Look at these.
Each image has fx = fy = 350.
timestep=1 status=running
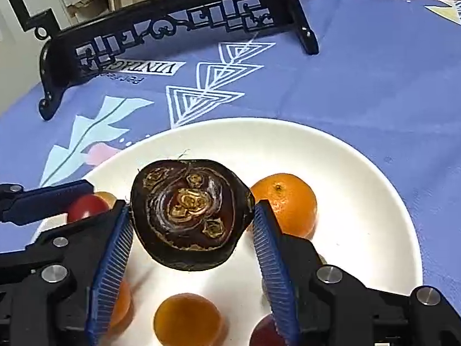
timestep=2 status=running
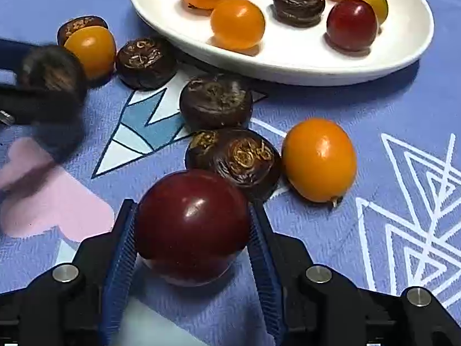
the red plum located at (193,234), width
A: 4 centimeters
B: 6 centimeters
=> A
